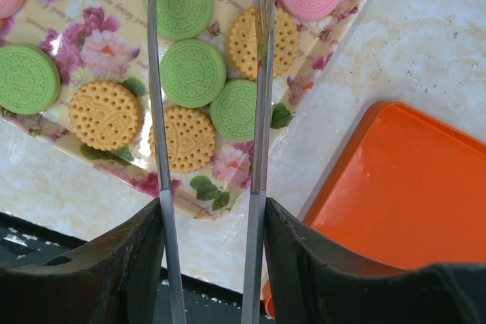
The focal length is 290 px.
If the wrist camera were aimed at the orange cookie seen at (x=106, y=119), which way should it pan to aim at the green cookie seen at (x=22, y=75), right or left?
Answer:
left
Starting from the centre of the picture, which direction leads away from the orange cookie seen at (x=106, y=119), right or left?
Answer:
right
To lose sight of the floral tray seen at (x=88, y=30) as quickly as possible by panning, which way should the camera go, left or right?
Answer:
right
